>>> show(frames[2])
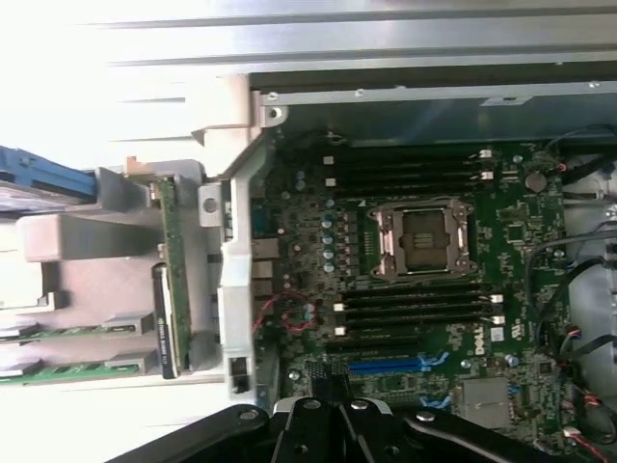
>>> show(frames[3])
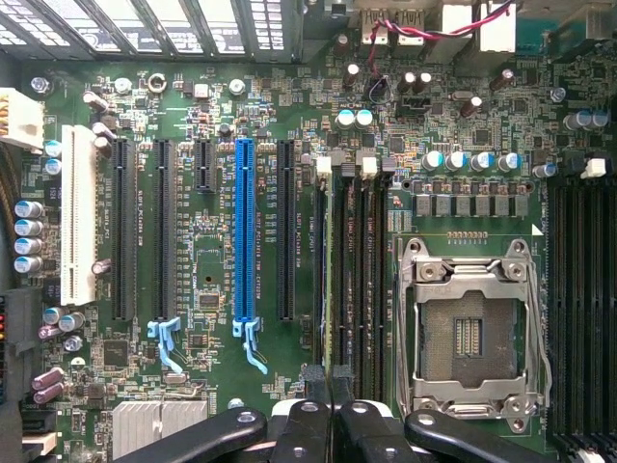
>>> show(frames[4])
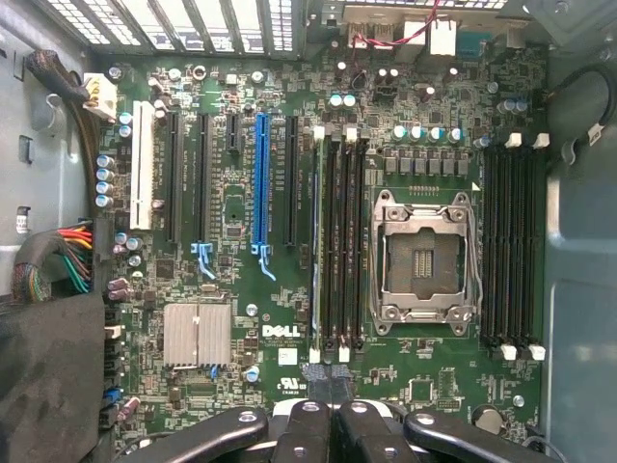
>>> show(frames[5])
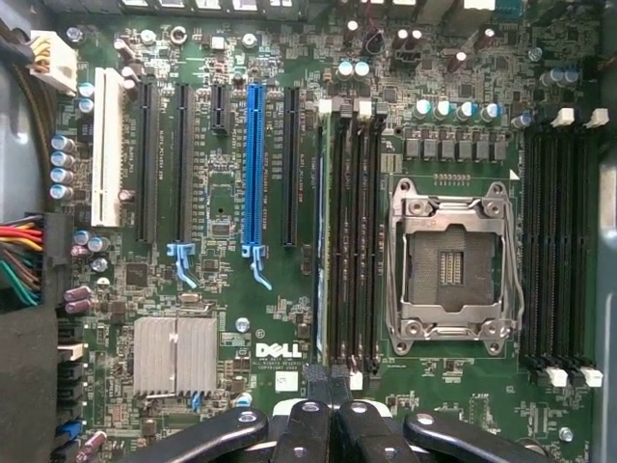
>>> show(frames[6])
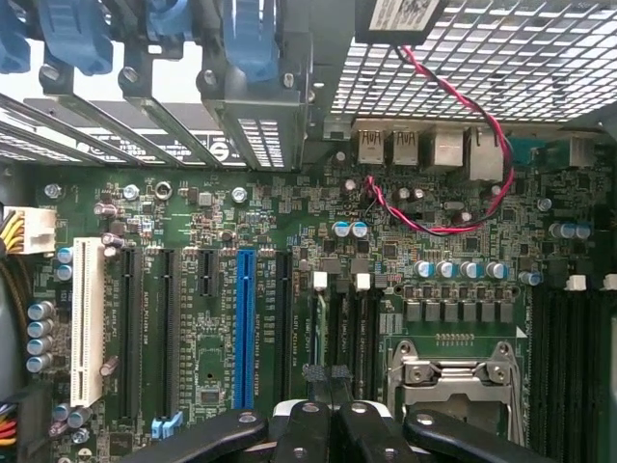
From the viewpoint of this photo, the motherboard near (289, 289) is 7.9in away.
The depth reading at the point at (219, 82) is 3.9in.
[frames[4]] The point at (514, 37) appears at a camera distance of 9.9in.
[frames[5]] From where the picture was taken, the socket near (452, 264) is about 8.8in away.
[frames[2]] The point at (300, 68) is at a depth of 15.2in.
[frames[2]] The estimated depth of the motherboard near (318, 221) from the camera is 14.3in.
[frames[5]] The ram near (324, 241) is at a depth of 8.4in.
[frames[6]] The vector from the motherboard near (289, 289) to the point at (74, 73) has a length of 5.3in.
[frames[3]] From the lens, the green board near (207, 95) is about 7.7in away.
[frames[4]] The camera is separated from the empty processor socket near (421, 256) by 10.6in.
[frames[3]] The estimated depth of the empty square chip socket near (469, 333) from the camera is 7.8in.
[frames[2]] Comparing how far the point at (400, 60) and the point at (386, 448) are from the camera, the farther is the point at (400, 60).
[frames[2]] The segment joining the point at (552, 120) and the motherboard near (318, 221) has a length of 8.4in.
